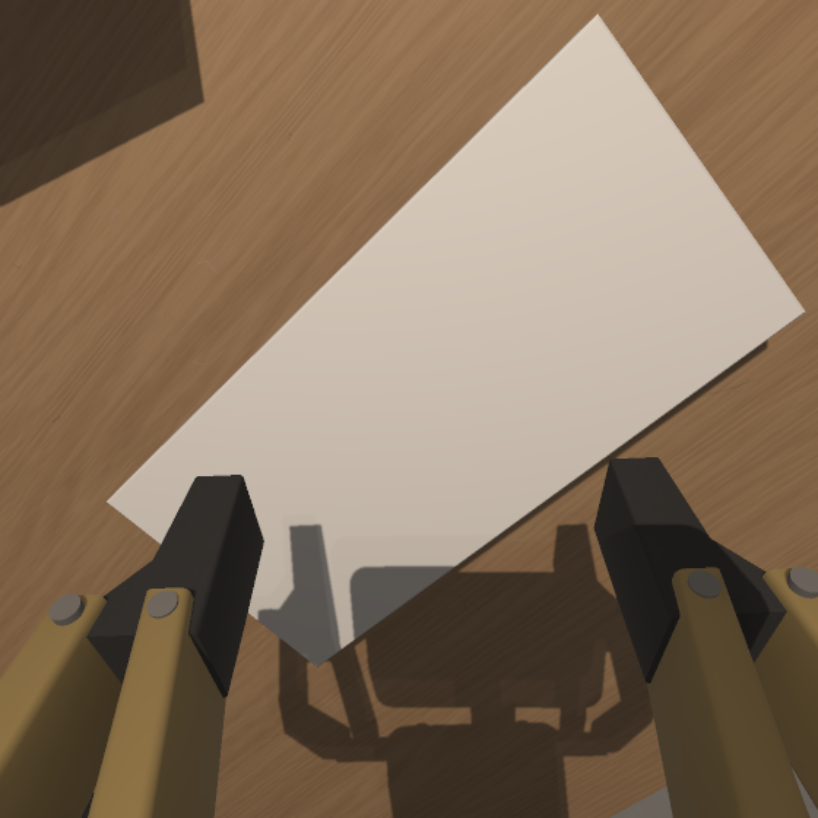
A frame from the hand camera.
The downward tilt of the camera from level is 68 degrees.
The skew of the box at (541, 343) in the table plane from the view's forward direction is 43 degrees.
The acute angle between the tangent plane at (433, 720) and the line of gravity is 90 degrees.
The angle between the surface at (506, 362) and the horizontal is 0 degrees.
